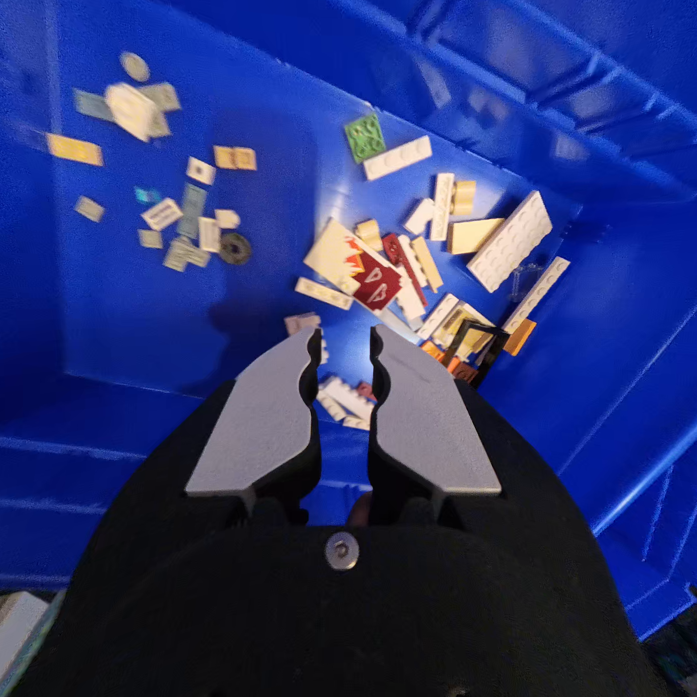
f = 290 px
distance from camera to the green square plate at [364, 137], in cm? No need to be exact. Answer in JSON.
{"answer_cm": 14}
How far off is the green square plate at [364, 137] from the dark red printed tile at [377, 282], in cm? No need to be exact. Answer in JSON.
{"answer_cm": 7}
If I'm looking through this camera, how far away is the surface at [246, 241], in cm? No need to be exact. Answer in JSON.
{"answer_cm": 15}
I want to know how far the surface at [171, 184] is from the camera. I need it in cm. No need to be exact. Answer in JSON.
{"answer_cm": 14}
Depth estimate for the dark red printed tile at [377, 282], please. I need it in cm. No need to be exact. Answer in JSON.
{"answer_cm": 16}
